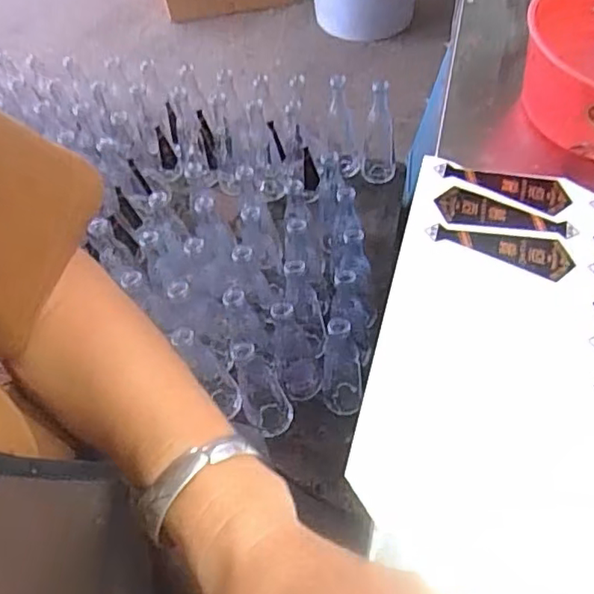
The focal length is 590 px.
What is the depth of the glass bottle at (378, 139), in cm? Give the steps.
Endpoints: (379, 80), (378, 185)
Actual size ≈ 19.4 cm
Apparent size = √((379 - 378)² + (185 - 80)²) = 105 px
Distance = focal length · actual size / apparent size = 590 · 19.4 / 105 = 109.0 cm
